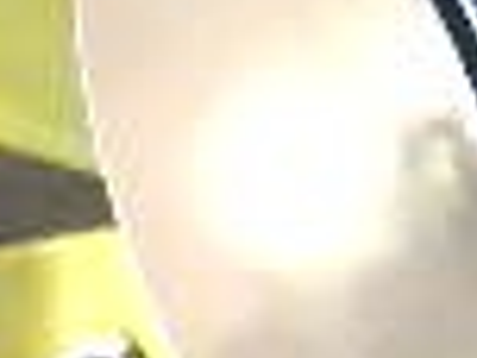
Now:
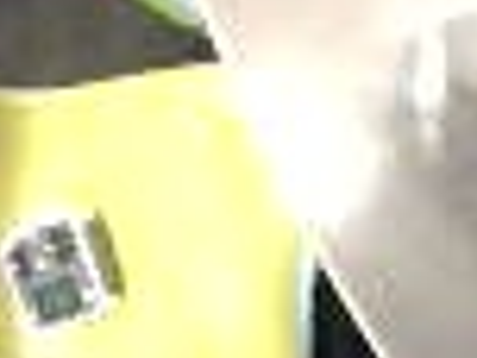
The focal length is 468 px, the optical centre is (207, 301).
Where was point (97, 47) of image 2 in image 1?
hidden
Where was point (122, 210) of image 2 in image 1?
[152, 338]
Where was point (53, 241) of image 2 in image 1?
out of view
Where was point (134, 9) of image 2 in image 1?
hidden
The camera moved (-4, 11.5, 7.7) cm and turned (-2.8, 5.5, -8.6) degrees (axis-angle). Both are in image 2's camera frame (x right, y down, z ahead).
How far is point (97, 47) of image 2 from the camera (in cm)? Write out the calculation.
Same point in image 1: hidden, so can't triangulate
Depth: about 110.2 cm
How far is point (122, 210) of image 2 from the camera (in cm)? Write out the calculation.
Same point in image 1: (152, 338)
Lens distortion: small
With the camera's turn undone = (152, 338) rotated by (2.8, -5.5, 8.6) degrees = (103, 303)
Parallax in y = 303 - 210 = 93 px
Pixels from centre = 303 - 301 = 2 px
Depth = (focal length * move down - pixels from centre * move ahead) / parallax = (468 * 11.5 - 2 * 7.7) / 93 = (5382 - 15.4) / 93 = 5366.6 / 93 = 57.7 cm
